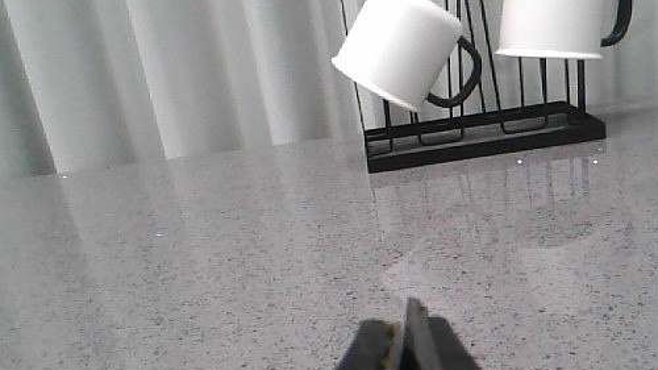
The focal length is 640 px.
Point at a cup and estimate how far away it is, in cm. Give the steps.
Location: (402, 40)
Edge pixels: (388, 99), (440, 7)
Apparent size = sqrt((440 - 388)^2 + (99 - 7)^2) = 106 px
Real size: about 8.6 cm
Depth = focal length * real size / apparent size = 640 * 8.6 / 106 = 51.9 cm
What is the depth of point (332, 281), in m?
0.40
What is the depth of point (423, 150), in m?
0.60
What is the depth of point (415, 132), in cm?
71.1
